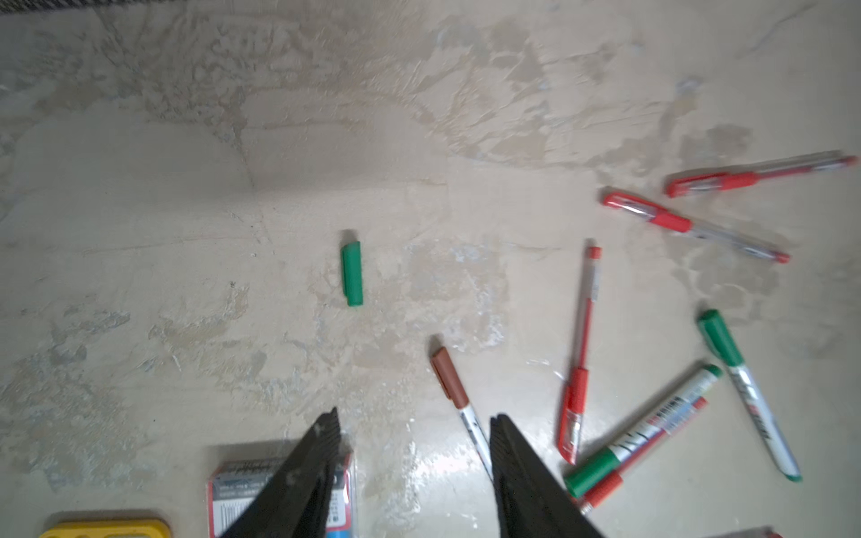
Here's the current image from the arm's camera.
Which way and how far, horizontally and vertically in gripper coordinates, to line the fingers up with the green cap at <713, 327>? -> right: 21.5 cm, down: 5.1 cm
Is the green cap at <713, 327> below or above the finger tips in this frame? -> above
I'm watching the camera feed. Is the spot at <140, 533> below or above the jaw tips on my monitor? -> below
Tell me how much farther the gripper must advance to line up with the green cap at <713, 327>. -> 11.2 cm
